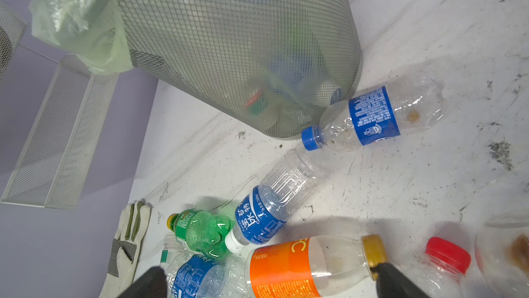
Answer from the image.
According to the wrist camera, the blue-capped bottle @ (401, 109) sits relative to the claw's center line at 1.7 centimetres up.
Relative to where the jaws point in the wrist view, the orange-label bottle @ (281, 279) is 14.3 centimetres down.
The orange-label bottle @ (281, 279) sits 24.5 centimetres from the camera.
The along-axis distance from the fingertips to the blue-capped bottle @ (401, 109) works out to 16.0 centimetres.
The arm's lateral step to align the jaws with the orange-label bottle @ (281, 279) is 1.7 centimetres to the right.
